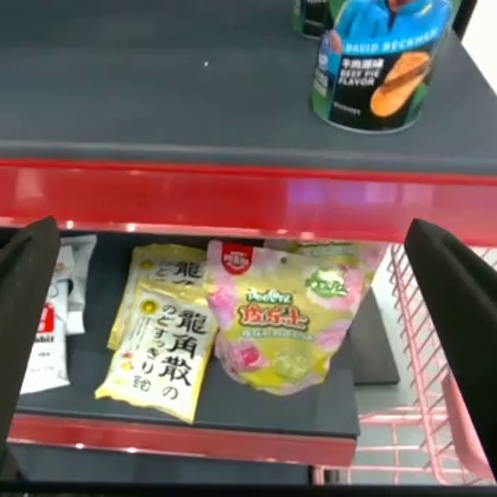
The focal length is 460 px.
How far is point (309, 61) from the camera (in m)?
0.326
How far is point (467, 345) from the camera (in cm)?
9.9
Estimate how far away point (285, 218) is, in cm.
25.7
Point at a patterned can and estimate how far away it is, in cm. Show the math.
Position in the image: (378, 62)
Edge pixels: (325, 38), (426, 75)
Span in pixels = √((426 - 325)² + (75 - 38)²) = 108 px
Real span ≈ 5.6 cm
Depth = focal length × real span / span in pixels = 460 × 5.6 / 108 = 23.9 cm
